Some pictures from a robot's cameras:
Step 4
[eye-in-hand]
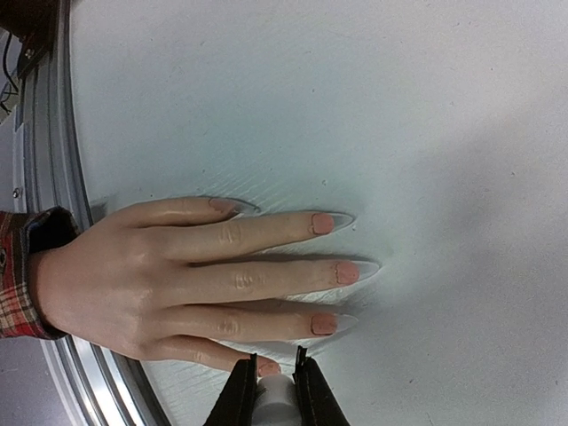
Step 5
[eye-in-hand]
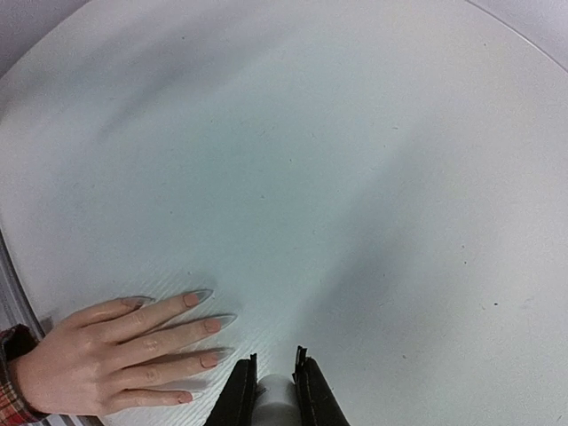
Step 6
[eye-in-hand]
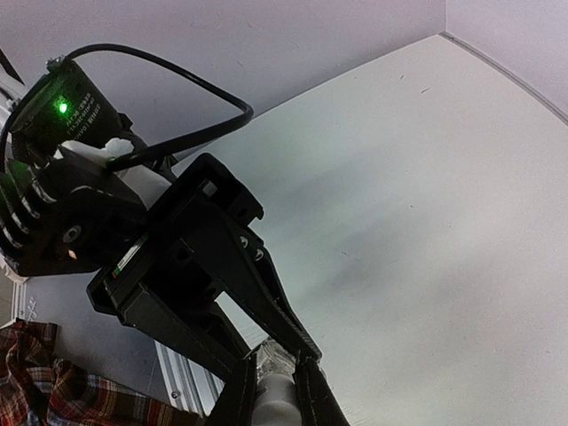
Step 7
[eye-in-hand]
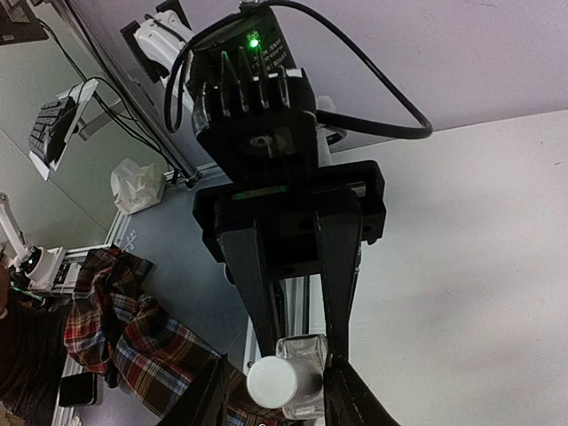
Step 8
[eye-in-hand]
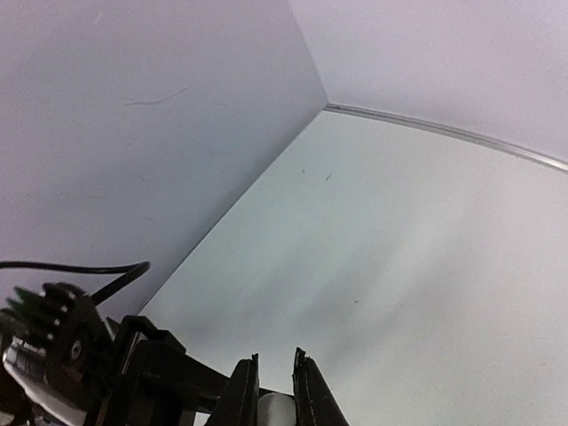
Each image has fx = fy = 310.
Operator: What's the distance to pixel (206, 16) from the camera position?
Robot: Approximately 0.490 m.
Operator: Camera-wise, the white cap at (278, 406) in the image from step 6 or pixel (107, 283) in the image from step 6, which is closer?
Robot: the white cap at (278, 406) in the image from step 6
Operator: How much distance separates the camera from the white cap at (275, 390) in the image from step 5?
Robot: Depth: 0.078 m.
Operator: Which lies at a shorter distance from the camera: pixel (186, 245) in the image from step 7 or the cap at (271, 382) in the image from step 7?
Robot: It's the cap at (271, 382) in the image from step 7.
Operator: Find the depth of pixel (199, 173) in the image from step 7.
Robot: I'd say 0.761 m.
